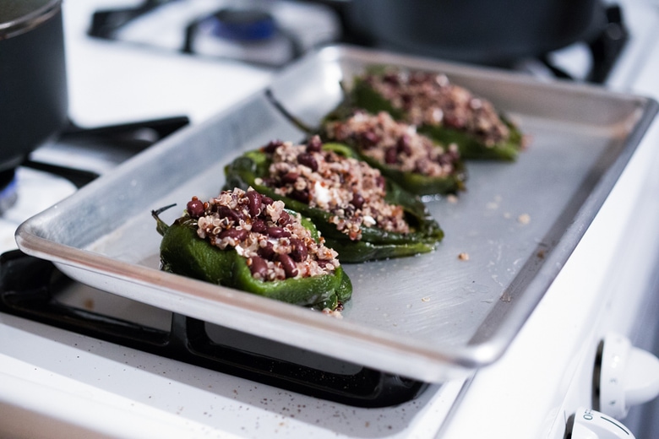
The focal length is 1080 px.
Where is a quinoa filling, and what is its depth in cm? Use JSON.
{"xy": [263, 235], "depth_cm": 53.5}
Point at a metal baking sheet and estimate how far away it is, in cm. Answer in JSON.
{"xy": [387, 295], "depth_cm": 57.1}
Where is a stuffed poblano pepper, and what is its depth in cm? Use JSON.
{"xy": [340, 198], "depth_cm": 60.6}
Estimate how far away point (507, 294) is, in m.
0.574
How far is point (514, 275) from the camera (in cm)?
59.3
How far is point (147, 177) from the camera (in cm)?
62.4
